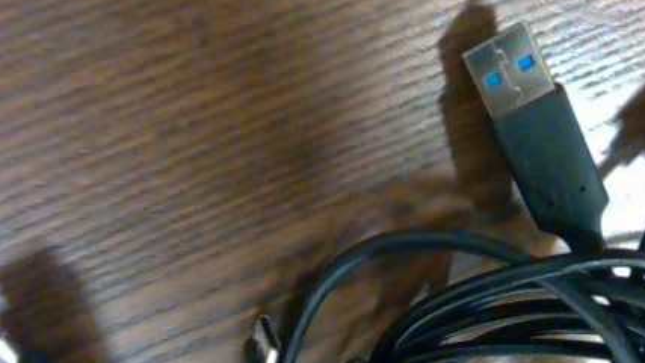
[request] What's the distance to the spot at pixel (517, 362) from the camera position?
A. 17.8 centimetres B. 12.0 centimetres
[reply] B.
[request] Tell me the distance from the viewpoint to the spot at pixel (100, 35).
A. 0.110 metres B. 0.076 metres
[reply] B.
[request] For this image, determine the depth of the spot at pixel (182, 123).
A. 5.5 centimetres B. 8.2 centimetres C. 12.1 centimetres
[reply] B.
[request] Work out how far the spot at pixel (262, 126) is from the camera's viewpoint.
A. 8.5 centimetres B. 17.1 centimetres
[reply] A.
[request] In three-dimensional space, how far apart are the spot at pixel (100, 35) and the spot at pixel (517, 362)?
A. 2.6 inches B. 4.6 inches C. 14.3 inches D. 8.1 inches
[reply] B.
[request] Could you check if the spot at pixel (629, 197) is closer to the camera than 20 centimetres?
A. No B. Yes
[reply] B.
